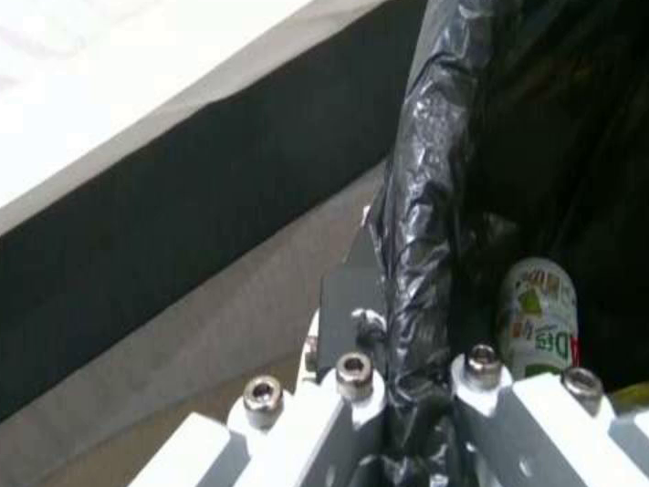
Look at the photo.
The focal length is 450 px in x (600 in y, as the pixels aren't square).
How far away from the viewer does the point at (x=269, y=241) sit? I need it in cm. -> 40.7
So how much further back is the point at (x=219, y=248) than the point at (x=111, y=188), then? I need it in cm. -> 8.5
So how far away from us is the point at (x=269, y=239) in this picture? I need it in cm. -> 40.7
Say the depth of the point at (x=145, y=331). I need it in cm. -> 39.4
